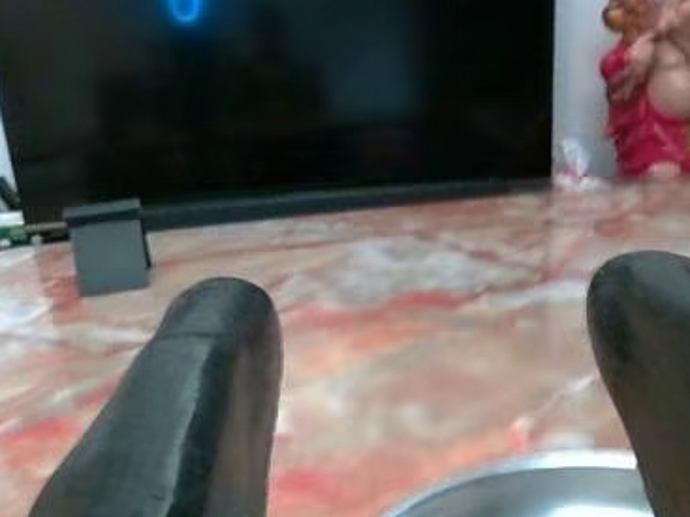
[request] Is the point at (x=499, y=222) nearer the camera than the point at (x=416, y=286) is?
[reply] Nope
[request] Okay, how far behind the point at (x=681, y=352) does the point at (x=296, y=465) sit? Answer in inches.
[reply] 11.9 inches
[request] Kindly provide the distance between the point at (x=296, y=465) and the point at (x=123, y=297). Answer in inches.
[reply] 13.7 inches
